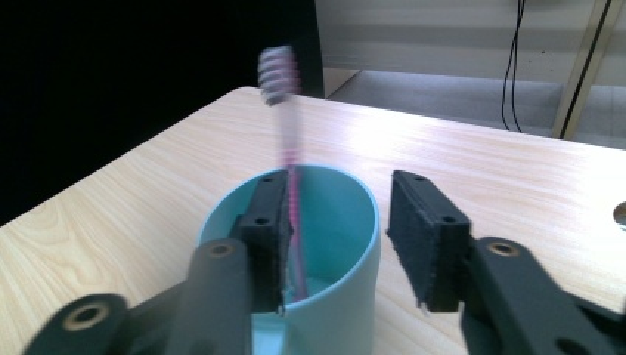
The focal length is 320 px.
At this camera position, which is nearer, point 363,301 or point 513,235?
point 363,301

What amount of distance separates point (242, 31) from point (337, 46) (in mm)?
585

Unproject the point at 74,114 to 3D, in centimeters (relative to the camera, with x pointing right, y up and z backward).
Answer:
(-74.5, 19.5, -99.7)

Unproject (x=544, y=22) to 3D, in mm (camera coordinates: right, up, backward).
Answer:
(786, 522, -1081)

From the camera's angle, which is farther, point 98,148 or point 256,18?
point 256,18

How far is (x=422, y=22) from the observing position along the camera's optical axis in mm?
1324

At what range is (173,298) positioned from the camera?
0.066 metres

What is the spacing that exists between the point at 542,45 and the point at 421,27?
44.5 centimetres

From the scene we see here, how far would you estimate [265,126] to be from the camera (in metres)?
0.449

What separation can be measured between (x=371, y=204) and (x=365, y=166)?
0.190 metres

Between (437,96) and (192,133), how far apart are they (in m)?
1.575

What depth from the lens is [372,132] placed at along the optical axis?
1.265 feet

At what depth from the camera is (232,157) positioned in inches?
15.86

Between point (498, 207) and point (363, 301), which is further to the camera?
point (498, 207)

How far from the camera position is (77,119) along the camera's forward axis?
1.006m

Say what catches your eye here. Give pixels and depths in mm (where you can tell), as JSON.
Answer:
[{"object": "toothbrush", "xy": [287, 117]}, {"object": "mug", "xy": [332, 250], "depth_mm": 217}]

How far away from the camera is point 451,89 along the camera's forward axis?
1.773 metres

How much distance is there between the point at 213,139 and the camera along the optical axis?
0.451m
